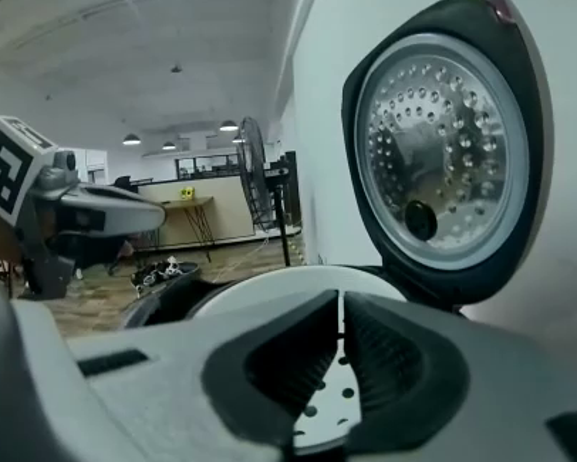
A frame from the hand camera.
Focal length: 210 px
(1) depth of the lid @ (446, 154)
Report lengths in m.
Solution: 0.138 m
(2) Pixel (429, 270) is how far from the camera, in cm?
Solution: 19.2 cm
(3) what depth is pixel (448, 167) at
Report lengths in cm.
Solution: 14.1 cm
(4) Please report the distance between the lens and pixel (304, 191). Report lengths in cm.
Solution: 177.0 cm
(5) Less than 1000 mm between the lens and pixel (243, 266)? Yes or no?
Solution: no
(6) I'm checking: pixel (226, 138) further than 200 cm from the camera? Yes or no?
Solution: yes
